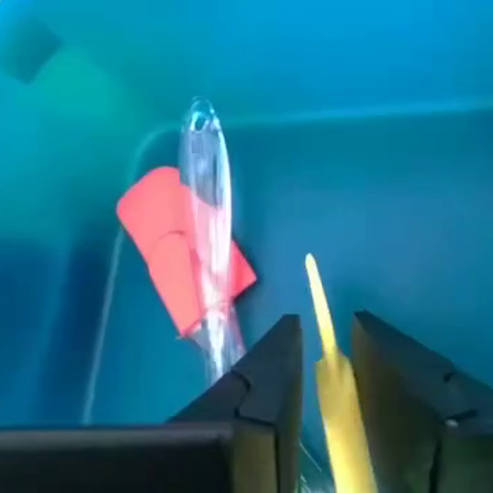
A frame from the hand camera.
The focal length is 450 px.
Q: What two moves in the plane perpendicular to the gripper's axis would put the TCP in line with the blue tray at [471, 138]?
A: Right 0.044 m, up 0.043 m.
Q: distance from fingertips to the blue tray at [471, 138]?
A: 0.069 m.
